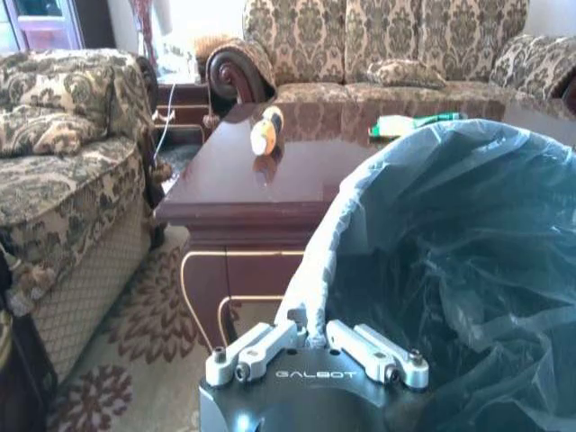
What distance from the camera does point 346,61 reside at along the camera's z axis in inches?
85.12

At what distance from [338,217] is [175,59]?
221.2 centimetres

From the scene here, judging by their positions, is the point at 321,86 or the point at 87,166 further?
the point at 321,86

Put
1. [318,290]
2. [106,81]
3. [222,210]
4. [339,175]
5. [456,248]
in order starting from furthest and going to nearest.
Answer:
[106,81] → [339,175] → [222,210] → [456,248] → [318,290]

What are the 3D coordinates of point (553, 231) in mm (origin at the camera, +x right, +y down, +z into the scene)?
(197, 8, 218)

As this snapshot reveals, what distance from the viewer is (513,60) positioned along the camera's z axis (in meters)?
1.974

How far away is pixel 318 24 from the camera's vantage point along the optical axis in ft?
6.929

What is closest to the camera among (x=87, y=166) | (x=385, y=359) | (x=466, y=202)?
(x=385, y=359)

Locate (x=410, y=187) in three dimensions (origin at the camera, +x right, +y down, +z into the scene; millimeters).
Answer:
(91, -17, 222)

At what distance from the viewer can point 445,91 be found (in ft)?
5.904

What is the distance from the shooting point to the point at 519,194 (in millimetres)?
221

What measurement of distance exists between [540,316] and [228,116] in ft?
3.450

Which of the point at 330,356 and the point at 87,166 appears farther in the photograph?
the point at 87,166

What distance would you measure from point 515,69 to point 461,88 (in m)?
0.422

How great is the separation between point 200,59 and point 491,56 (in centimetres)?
207.2

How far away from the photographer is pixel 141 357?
0.996 m

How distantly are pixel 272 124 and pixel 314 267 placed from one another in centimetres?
63.9

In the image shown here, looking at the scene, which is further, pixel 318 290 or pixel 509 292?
pixel 509 292

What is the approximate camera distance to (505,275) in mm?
248

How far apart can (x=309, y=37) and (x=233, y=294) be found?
1834mm

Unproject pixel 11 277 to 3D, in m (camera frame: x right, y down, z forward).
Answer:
(-0.641, 0.104, 0.663)

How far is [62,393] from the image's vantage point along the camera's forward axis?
2.944 ft

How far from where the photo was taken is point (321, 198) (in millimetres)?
585
